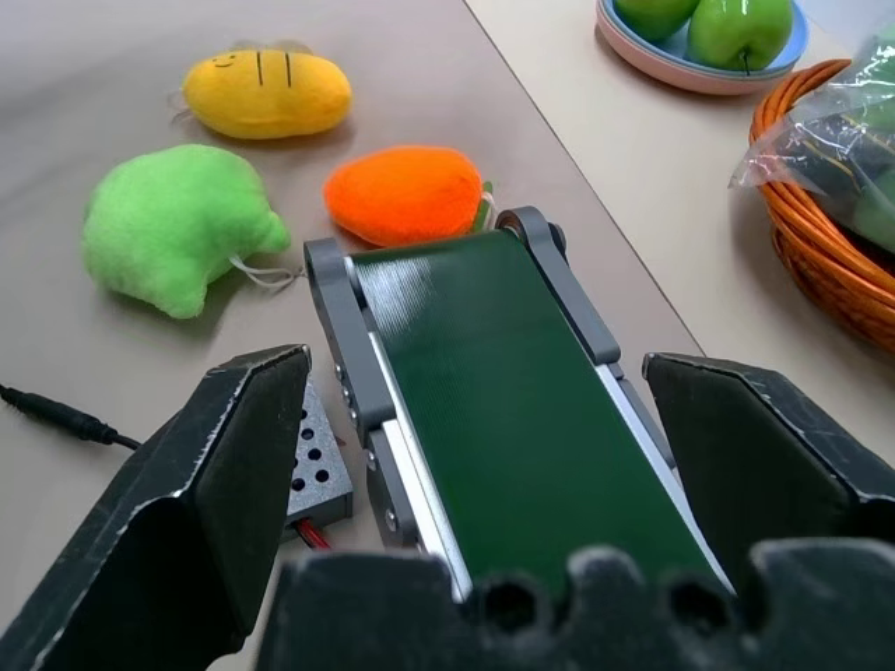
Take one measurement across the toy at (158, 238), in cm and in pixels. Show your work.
True span ~ 9.0 cm
Endpoints: (86, 264), (267, 200)
Apparent span = sqrt((267 - 86)**2 + (264 - 200)**2) = 192 px
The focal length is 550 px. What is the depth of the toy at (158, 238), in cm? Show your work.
Depth = focal length * true span / apparent span = 550 * 9.0 / 192 = 25.8 cm
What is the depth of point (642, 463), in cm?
19.9
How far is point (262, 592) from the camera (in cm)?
7.3
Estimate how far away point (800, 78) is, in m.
0.377
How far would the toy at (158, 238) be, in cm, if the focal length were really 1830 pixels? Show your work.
Depth = focal length * true span / apparent span = 1830 * 9.0 / 192 = 85.8 cm
